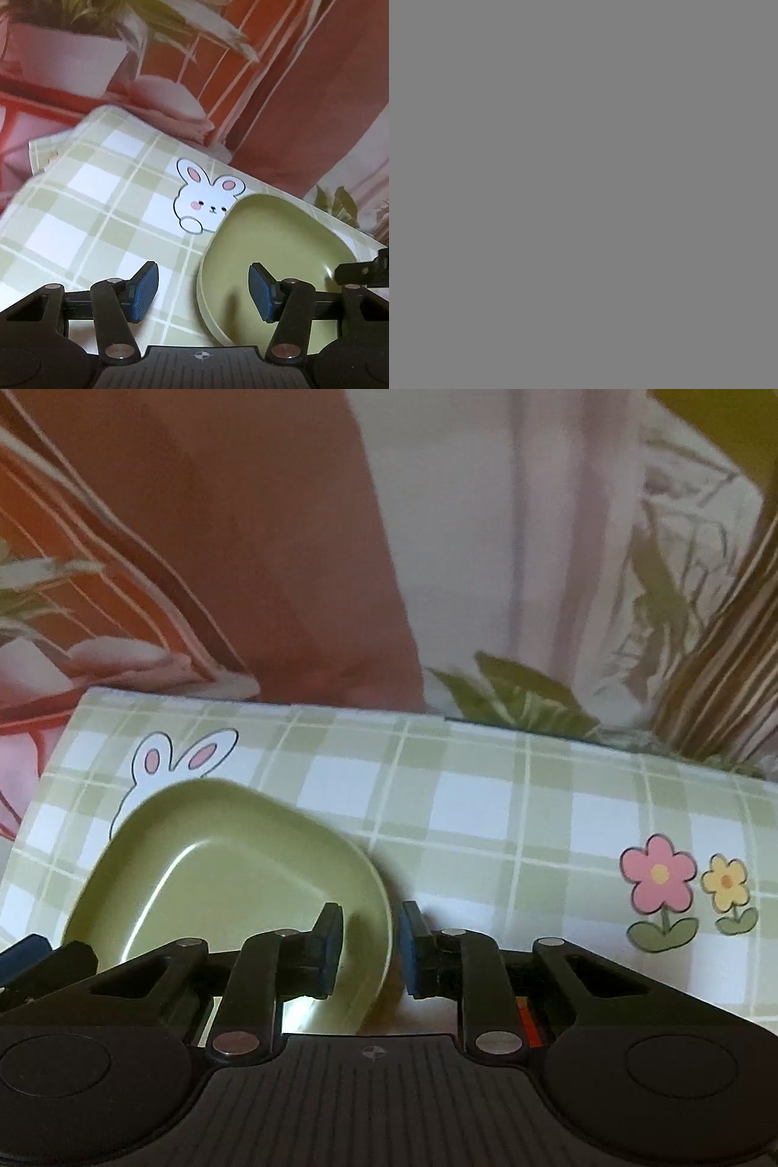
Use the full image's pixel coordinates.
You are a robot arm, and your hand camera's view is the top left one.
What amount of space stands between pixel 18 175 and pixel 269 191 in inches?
13.02

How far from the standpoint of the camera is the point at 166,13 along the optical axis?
0.21m

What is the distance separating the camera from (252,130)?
303 mm

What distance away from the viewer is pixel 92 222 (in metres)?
0.20

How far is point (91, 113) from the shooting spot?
29.9cm

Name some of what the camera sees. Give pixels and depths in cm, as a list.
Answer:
- printed rabbit (204, 197): 25.4 cm

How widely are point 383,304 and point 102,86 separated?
12.37 inches

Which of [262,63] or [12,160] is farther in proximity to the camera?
[12,160]

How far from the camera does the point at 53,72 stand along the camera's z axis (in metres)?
0.27

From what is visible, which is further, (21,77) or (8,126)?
(8,126)

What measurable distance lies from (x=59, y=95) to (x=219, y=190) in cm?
22.3

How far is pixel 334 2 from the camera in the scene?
0.17m

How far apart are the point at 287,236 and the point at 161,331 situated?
4.95 inches

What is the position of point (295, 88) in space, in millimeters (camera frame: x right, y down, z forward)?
(97, -104, 248)

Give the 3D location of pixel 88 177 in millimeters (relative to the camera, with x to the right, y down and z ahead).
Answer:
(-88, -14, 222)

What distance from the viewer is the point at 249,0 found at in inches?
7.37

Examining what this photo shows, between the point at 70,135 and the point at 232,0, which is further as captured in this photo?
the point at 70,135

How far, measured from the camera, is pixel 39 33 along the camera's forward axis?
0.23 metres
